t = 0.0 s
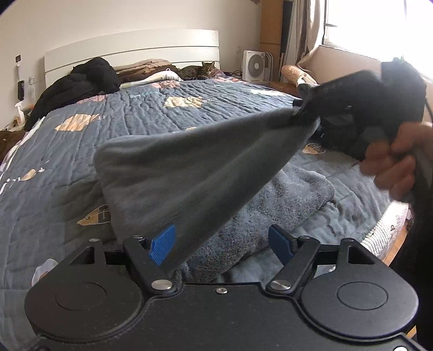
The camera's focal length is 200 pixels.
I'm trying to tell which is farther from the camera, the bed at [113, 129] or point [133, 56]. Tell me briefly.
Point [133, 56].

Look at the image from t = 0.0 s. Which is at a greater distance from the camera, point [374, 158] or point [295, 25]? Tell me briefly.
I think point [295, 25].

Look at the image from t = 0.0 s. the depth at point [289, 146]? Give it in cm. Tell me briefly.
19.8 centimetres or so.

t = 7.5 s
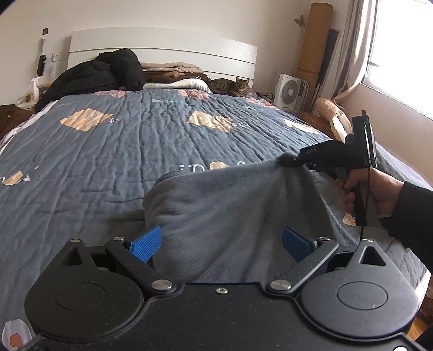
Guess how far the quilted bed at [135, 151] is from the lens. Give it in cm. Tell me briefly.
Around 50.0 centimetres.

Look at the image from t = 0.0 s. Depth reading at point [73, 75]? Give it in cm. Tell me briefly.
103.4 centimetres or so.

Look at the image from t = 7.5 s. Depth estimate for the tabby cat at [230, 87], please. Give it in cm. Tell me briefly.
149.3 centimetres or so.

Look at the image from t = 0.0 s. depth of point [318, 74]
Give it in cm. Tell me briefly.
The camera is 148.7 centimetres from point [318, 74].

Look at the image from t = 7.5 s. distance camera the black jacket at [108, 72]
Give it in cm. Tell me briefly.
I'd say 103.3 centimetres.

